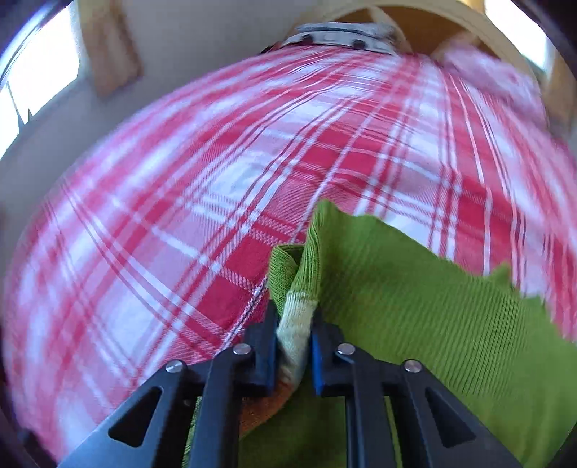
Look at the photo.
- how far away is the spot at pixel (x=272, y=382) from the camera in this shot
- approx. 2.6 in
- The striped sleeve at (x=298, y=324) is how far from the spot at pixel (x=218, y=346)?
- approx. 2.7 in
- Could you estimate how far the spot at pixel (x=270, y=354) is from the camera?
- approx. 3.1 in
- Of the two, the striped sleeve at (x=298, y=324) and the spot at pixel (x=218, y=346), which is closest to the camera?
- the striped sleeve at (x=298, y=324)
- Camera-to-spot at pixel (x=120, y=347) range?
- approx. 5.1 in
